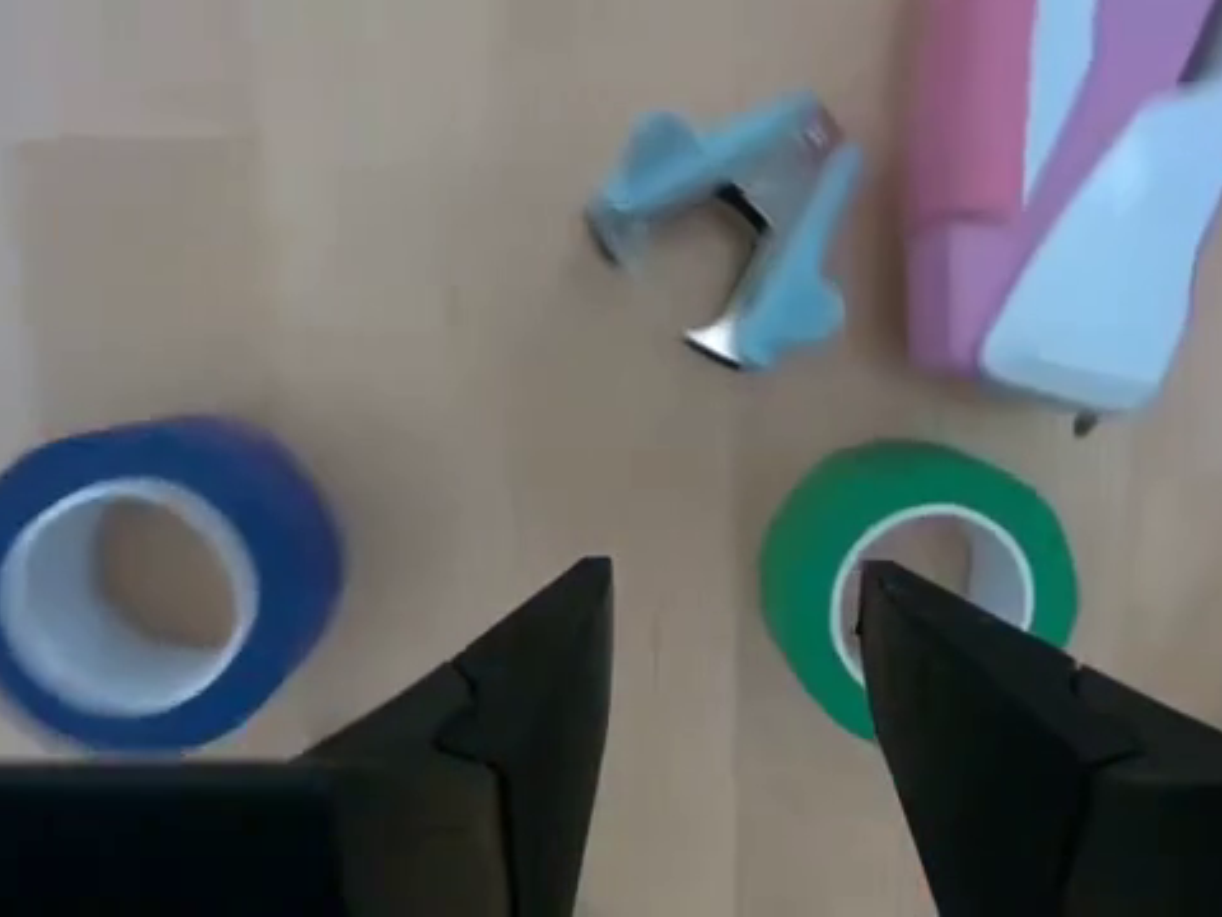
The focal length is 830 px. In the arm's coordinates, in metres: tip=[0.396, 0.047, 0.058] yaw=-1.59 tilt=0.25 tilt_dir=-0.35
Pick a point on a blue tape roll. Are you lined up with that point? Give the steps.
Blue tape roll: at (143, 579)
Going straight down, the gripper lands at: (687, 499)
Error right in the picture ≈ -0.114 m
Error up in the picture ≈ -0.015 m
Picture right, in the arm's axes = (cos(yaw), sin(yaw)) = (cos(-1.59), sin(-1.59)) = (-0.019, -1.000)
Picture up, in the arm's axes = (-sin(yaw), cos(yaw)) = (1.000, -0.019)
Move = error right * picture right + error up * picture up = -0.114 * (-0.019, -1.000) + (-0.015) * (1.000, -0.019) = (-0.013, 0.114) m
New position = tip + move = (0.396, 0.047) + (-0.013, 0.114) = (0.383, 0.161) m
Distance to move = sqrt((-0.013)^2 + 0.114^2) = 0.115 m
Lined up (within 0.02 m)? 0.115 >= 0.02, so no
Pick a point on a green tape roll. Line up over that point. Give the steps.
Green tape roll: at (813, 566)
Going straight down, the gripper lands at: (687, 499)
Error right in the picture ≈ 0.025 m
Error up in the picture ≈ -0.012 m
Picture right, in the arm's axes = (cos(yaw), sin(yaw)) = (cos(-1.59), sin(-1.59)) = (-0.019, -1.000)
Picture up, in the arm's axes = (-sin(yaw), cos(yaw)) = (1.000, -0.019)
Move = error right * picture right + error up * picture up = 0.025 * (-0.019, -1.000) + (-0.012) * (1.000, -0.019) = (-0.012, -0.025) m
New position = tip + move = (0.396, 0.047) + (-0.012, -0.025) = (0.384, 0.022) m
Distance to move = sqrt((-0.012)^2 + (-0.025)^2) = 0.028 m
Already lined up (within 0.02 m)? 0.028 >= 0.02, so no
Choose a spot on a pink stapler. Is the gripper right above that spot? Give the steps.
Pink stapler: at (1078, 192)
Going straight down, the gripper lands at: (687, 499)
Error right in the picture ≈ 0.064 m
Error up in the picture ≈ 0.059 m
Picture right, in the arm's axes = (cos(yaw), sin(yaw)) = (cos(-1.59), sin(-1.59)) = (-0.019, -1.000)
Picture up, in the arm's axes = (-sin(yaw), cos(yaw)) = (1.000, -0.019)
Move = error right * picture right + error up * picture up = 0.064 * (-0.019, -1.000) + 0.059 * (1.000, -0.019) = (0.058, -0.065) m
New position = tip + move = (0.396, 0.047) + (0.058, -0.065) = (0.454, -0.018) m
Distance to move = sqrt(0.058^2 + (-0.065)^2) = 0.087 m
Lined up (within 0.02 m)? 0.087 >= 0.02, so no
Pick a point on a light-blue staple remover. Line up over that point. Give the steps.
Light-blue staple remover: at (800, 271)
Going straight down, the gripper lands at: (687, 499)
Error right in the picture ≈ 0.020 m
Error up in the picture ≈ 0.047 m
Picture right, in the arm's axes = (cos(yaw), sin(yaw)) = (cos(-1.59), sin(-1.59)) = (-0.019, -1.000)
Picture up, in the arm's axes = (-sin(yaw), cos(yaw)) = (1.000, -0.019)
Move = error right * picture right + error up * picture up = 0.020 * (-0.019, -1.000) + 0.047 * (1.000, -0.019) = (0.047, -0.021) m
New position = tip + move = (0.396, 0.047) + (0.047, -0.021) = (0.443, 0.026) m
Distance to move = sqrt(0.047^2 + (-0.021)^2) = 0.051 m
Already lined up (within 0.02 m)? 0.051 >= 0.02, so no
